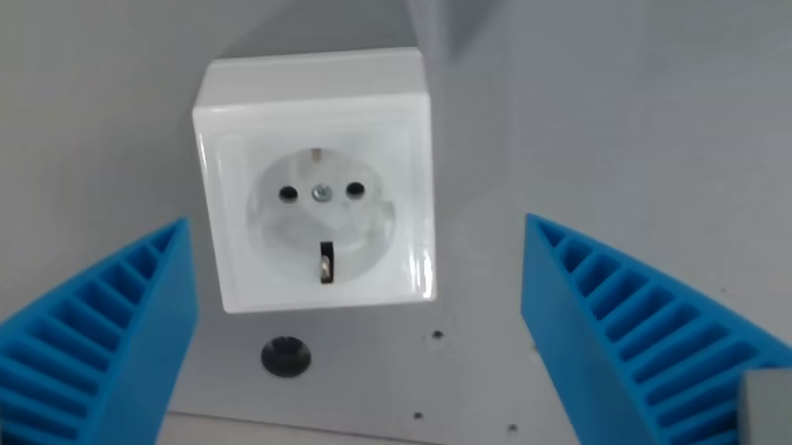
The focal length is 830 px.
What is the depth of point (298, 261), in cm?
23.5
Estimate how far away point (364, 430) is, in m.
0.316
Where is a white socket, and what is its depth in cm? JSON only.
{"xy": [316, 139], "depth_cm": 21.3}
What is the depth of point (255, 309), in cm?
23.7
